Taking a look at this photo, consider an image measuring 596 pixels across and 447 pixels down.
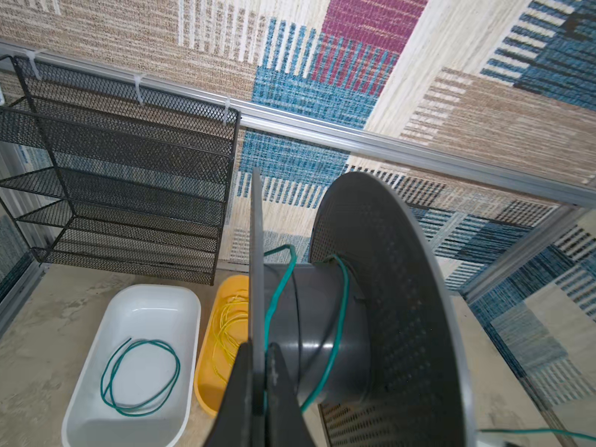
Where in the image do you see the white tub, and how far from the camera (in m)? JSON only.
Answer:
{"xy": [151, 306], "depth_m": 0.480}

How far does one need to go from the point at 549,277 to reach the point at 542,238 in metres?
0.091

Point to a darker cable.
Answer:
[151, 342]

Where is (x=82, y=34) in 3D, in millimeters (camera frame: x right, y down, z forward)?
(-309, -256, 311)

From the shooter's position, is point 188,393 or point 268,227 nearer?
point 188,393

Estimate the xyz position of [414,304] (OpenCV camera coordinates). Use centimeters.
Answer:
(4.3, 2.8, 10.3)

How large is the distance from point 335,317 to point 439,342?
0.049 meters

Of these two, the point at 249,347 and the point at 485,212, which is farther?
the point at 485,212

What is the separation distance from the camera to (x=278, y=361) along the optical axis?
81 millimetres

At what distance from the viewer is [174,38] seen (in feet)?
1.105

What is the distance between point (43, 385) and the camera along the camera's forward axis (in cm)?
35.3

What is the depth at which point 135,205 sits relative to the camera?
20.00 inches

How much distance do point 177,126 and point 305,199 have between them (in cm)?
30.6

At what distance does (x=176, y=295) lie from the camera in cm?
47.9

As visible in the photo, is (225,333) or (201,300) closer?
(225,333)

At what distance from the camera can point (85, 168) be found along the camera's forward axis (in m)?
0.436

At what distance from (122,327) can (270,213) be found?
14.68 inches

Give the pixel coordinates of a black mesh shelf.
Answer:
(113, 155)

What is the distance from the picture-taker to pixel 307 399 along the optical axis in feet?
0.409

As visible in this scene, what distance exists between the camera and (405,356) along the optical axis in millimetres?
106

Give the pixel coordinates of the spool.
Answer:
[317,302]
